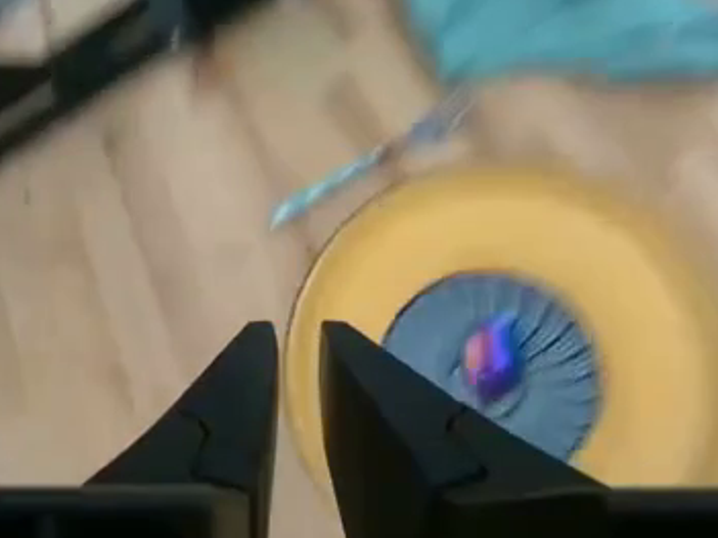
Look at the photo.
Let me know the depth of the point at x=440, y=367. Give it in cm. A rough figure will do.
43 cm.

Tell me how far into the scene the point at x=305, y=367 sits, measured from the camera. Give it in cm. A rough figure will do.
46 cm.

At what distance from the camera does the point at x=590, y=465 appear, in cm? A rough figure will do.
42 cm.

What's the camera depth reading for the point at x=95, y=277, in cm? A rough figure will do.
54 cm.

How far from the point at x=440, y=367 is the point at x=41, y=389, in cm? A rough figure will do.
33 cm.

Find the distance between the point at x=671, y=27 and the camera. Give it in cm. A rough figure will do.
47 cm.

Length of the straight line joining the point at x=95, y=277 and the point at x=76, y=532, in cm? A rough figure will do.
55 cm.

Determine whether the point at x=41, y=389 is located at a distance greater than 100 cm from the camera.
No.

